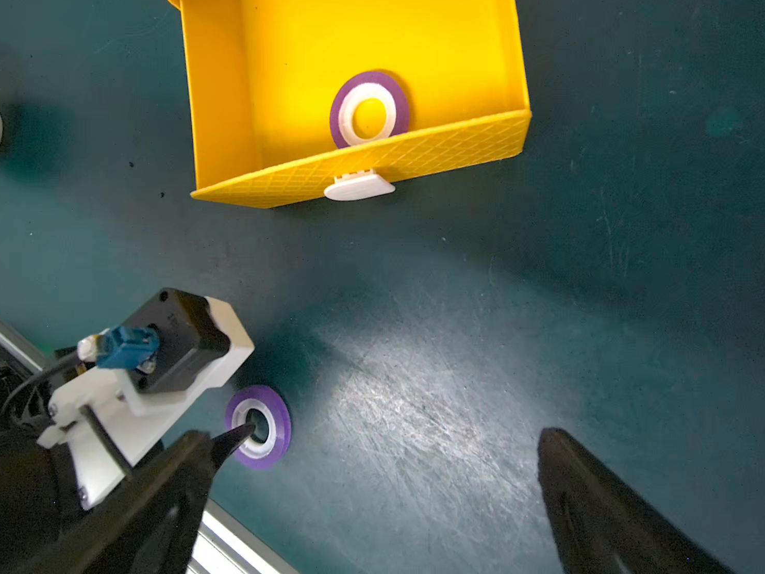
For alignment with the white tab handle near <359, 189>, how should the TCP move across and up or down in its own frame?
Shift 0.7 centimetres left and 3.2 centimetres up.
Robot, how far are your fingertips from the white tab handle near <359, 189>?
It's 14.0 centimetres.
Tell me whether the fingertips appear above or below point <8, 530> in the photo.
The fingertips appear above point <8, 530> in the photo.
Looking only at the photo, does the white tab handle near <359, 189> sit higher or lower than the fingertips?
In the photo, the white tab handle near <359, 189> appears higher than the fingertips.
